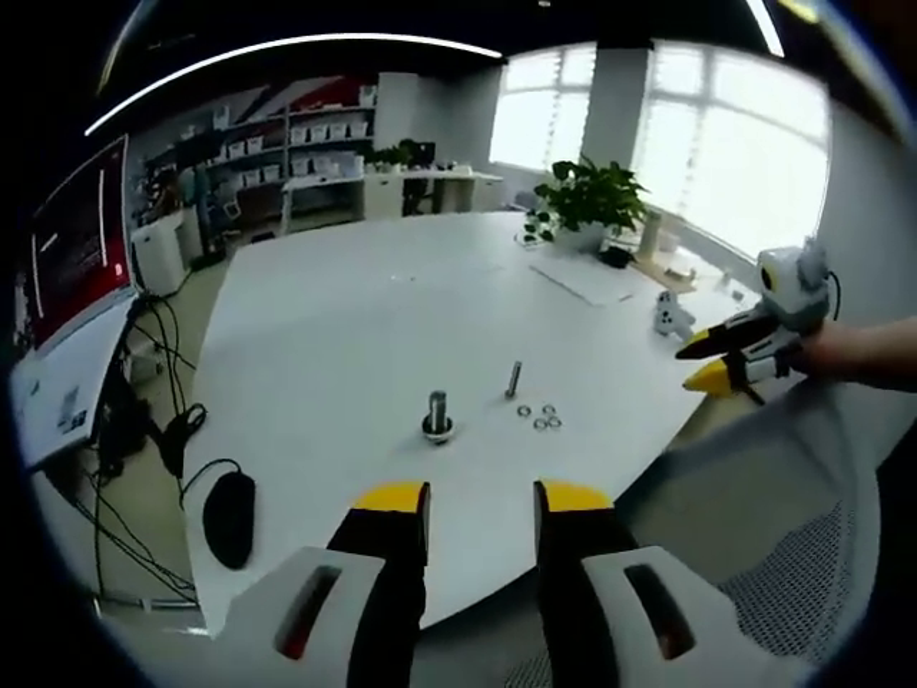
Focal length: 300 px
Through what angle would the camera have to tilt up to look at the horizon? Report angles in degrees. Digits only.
37
